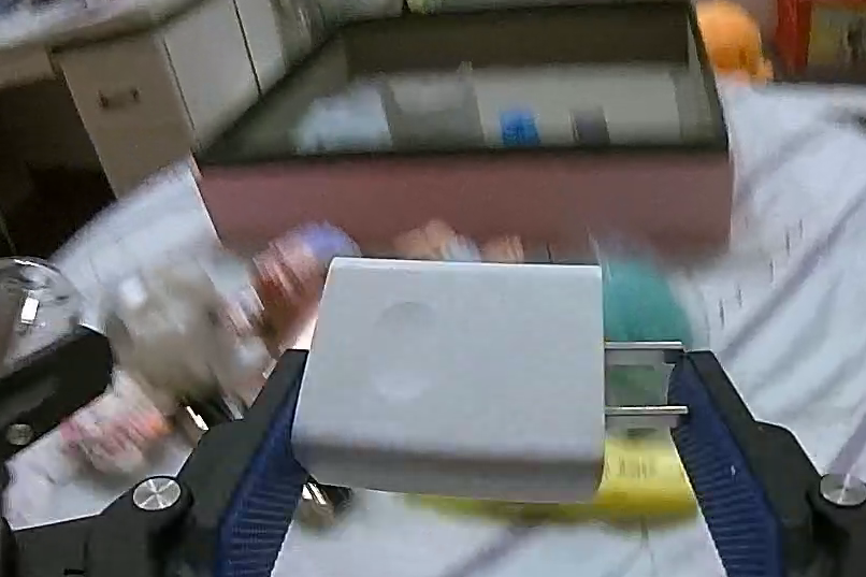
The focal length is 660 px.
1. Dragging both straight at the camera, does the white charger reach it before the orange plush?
Yes
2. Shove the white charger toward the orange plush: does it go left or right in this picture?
Right
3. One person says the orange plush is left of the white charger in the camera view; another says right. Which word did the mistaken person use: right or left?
Left
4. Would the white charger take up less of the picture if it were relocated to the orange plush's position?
Yes
